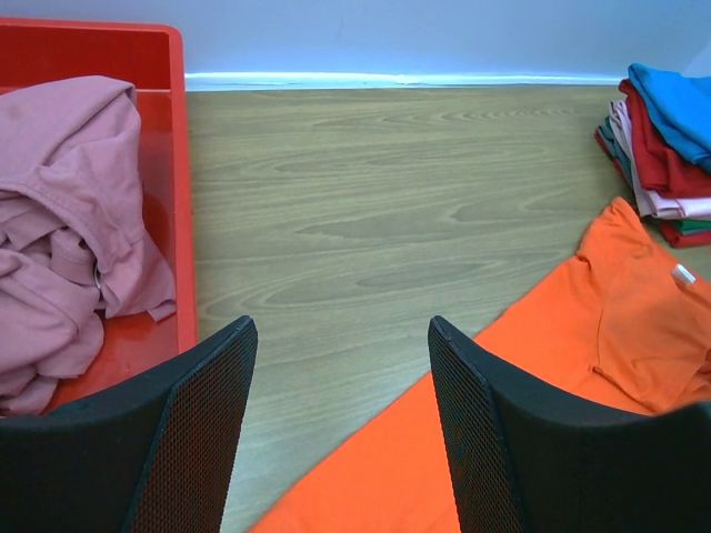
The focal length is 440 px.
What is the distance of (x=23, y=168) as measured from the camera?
32.4 centimetres

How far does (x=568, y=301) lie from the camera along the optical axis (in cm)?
48.9

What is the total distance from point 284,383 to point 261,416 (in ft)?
0.114

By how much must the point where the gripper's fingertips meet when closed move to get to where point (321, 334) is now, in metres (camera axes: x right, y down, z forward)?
(-0.029, 0.042, 0.272)

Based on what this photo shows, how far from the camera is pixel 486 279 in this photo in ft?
1.612

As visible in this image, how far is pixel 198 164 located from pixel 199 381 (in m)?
0.451

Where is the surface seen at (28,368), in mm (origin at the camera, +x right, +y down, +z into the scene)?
(-249, 73, 324)

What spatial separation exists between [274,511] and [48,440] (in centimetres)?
32.8

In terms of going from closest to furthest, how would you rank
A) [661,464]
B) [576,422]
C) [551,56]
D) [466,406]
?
[661,464] → [576,422] → [466,406] → [551,56]

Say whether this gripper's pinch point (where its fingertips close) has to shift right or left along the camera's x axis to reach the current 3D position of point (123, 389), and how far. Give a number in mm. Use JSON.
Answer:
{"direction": "left", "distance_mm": 41}

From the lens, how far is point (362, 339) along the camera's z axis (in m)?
0.427

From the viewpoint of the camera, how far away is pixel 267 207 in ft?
1.592

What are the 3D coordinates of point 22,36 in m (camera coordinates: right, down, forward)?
(-0.353, -0.248, 0.453)

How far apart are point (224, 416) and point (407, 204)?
0.437 metres

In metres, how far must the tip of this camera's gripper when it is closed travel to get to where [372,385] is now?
0.272

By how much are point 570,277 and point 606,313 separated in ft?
0.182

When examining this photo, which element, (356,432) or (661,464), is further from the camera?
(356,432)

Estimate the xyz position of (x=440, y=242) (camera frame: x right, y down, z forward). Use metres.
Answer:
(0.095, -0.034, 0.505)

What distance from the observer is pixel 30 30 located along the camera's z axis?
450 millimetres

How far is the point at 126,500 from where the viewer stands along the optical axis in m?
0.068

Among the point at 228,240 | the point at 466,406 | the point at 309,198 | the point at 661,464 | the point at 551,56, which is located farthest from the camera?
the point at 551,56

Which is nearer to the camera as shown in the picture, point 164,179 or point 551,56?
point 164,179

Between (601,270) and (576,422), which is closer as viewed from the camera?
(576,422)

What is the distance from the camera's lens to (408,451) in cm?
37.8

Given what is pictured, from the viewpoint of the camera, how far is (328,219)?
492mm

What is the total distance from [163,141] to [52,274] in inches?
9.14

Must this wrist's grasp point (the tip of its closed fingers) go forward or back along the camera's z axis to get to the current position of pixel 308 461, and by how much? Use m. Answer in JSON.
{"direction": "forward", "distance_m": 0.214}
